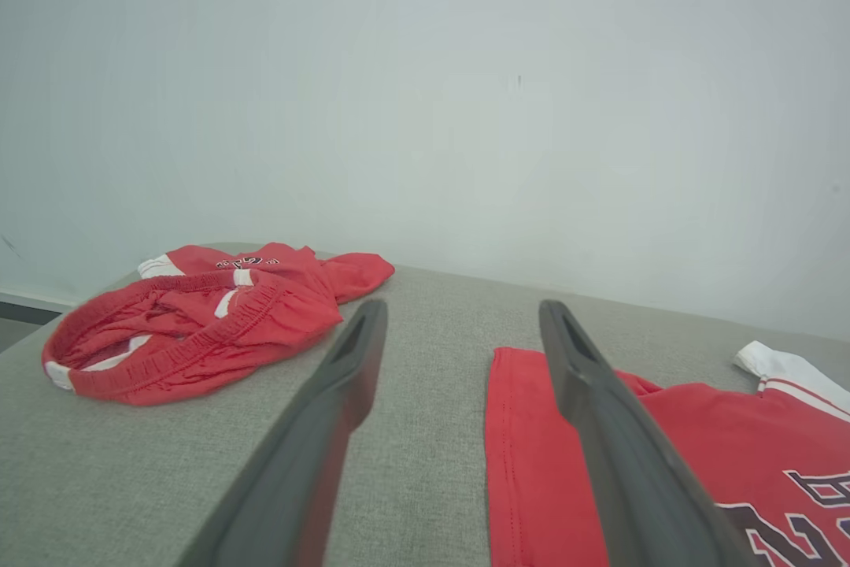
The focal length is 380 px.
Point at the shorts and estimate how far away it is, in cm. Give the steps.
Position in the image: (197, 323)
Edge pixels: (53, 381), (347, 253)
Span in the image = sqrt((347 - 53)^2 + (381 - 253)^2) = 321 px
Physical span: about 26.0 cm
Distance = focal length * physical span / span in the image = 380 * 26.0 / 321 = 30.8 cm
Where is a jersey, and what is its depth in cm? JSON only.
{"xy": [733, 441], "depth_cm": 28.6}
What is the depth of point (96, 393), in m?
0.23
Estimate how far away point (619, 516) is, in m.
0.06
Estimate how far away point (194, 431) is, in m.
0.23
